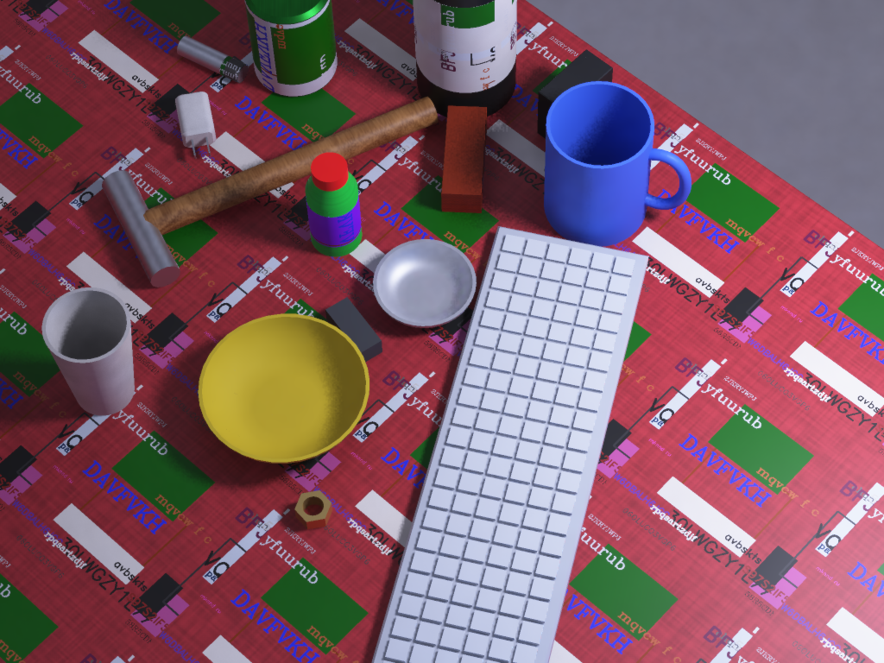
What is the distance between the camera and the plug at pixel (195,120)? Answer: 2.04 m.
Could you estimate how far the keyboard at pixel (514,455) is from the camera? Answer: 1.87 m.
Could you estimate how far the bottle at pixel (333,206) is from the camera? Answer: 1.93 m.
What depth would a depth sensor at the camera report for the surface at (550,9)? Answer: 3.17 m.
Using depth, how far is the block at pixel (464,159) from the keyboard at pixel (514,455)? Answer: 0.28 m.
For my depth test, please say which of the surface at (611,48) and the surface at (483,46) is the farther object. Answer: The surface at (611,48).
